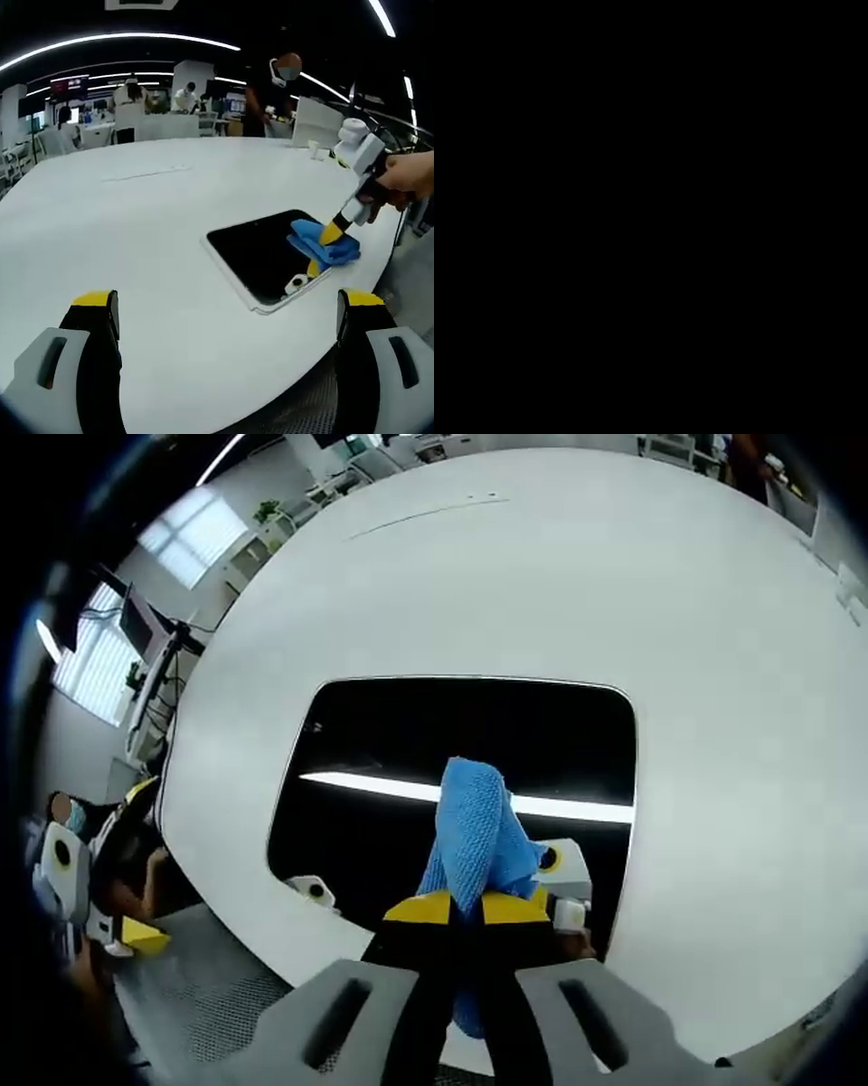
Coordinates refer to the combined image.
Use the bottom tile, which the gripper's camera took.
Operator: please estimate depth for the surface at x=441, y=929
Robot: It's 2.9 inches away.
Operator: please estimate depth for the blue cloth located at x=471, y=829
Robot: It's 3.9 inches away.
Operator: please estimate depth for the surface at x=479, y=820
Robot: It's 3.9 inches away.
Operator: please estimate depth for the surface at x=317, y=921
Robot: It's 6.0 inches away.
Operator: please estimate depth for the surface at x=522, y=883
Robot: It's 3.9 inches away.
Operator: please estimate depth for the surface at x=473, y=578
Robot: It's 8.4 inches away.
